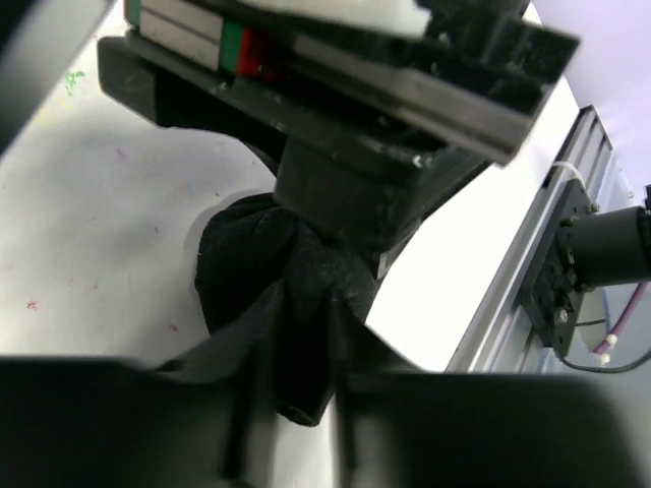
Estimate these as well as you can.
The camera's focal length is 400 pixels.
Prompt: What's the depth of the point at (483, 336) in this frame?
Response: The z-distance from the camera to the point at (483, 336) is 26.5 cm.

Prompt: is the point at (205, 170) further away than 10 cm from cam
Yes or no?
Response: yes

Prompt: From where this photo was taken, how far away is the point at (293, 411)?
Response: Measured from the camera, the point at (293, 411) is 13.5 cm away.

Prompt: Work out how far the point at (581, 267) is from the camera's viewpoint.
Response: The camera depth at the point at (581, 267) is 33.4 cm.

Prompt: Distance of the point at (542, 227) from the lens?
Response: In this image, the depth of the point at (542, 227) is roughly 35.1 cm.

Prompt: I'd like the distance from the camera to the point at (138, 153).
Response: Measured from the camera, the point at (138, 153) is 14.8 cm away.

